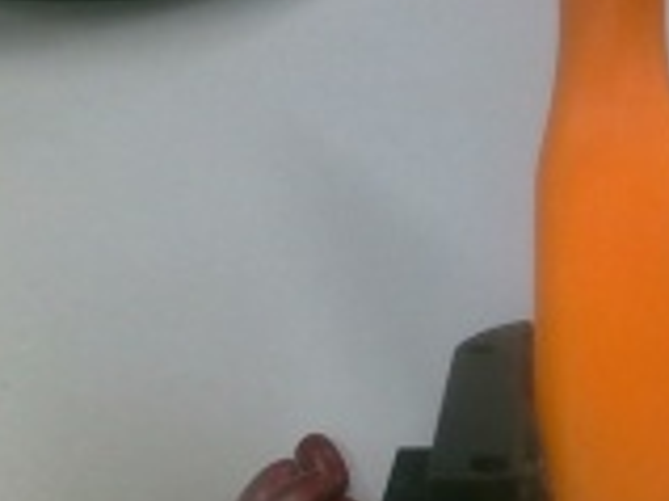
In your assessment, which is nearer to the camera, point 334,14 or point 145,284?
point 145,284

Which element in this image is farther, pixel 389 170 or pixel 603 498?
pixel 389 170

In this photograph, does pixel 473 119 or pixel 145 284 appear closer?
pixel 145 284

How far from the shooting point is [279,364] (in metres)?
0.196

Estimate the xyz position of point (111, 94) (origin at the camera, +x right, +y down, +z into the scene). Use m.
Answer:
(-0.058, -0.041, 0.273)

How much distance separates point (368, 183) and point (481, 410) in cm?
15.4

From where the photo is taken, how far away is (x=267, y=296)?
21.0cm

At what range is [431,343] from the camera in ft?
0.636

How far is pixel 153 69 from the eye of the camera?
280 millimetres

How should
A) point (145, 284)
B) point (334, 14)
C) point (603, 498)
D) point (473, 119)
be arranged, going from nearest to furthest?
point (603, 498) → point (145, 284) → point (473, 119) → point (334, 14)

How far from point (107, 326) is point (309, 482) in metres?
0.064

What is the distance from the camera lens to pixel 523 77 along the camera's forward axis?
25.9 centimetres

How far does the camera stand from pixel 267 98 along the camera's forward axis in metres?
0.265

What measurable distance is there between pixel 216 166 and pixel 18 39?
0.290 ft

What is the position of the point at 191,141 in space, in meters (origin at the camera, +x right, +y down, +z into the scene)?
(-0.035, -0.028, 0.255)

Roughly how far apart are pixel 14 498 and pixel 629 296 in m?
0.139

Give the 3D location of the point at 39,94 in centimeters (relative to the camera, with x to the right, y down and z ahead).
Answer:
(-7.7, -4.1, 27.7)

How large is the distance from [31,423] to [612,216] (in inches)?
5.64

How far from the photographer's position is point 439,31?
28.1cm

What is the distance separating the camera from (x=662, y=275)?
0.257 feet

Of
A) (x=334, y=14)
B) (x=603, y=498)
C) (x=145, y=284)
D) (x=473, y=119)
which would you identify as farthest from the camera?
(x=334, y=14)

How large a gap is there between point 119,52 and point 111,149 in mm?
46

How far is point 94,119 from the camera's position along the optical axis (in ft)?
0.869
